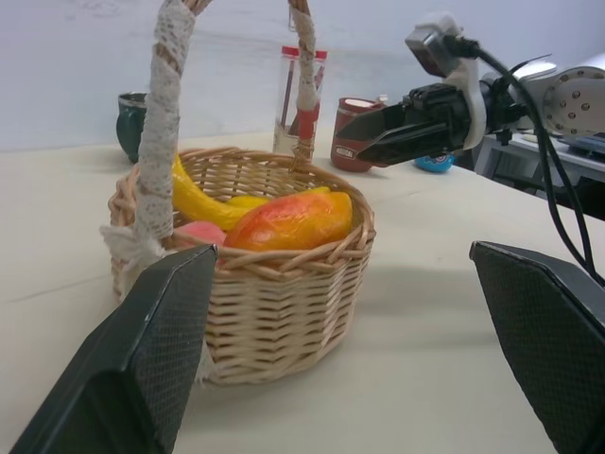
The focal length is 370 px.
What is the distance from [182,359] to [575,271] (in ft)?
0.261

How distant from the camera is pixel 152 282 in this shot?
0.072 metres

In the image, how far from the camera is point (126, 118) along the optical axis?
554 millimetres

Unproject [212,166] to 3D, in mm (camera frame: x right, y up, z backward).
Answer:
(-86, 59, -357)

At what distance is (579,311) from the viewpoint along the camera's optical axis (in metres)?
0.063

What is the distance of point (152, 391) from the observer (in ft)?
0.202

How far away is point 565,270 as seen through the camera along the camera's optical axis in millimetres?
72

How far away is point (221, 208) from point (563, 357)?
0.950 feet

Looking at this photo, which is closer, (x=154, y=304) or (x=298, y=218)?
(x=154, y=304)

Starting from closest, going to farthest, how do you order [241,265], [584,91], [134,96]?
[241,265] < [584,91] < [134,96]

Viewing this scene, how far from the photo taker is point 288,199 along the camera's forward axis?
265 mm

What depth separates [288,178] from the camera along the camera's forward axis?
38.4 cm

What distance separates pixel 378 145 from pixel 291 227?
0.114m

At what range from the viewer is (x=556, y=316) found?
6.8 cm

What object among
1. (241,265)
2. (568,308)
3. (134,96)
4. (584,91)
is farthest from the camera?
(134,96)

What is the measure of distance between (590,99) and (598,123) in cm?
2.0

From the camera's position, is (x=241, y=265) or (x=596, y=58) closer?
(x=241, y=265)

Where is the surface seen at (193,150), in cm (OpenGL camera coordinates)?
(-9.9, 7.1, -34.0)

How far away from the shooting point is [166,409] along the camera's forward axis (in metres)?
0.067

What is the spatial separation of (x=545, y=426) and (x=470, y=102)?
0.290m

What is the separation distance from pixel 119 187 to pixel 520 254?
262 millimetres

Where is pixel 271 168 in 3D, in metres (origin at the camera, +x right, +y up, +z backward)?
(-0.031, 0.061, -0.381)
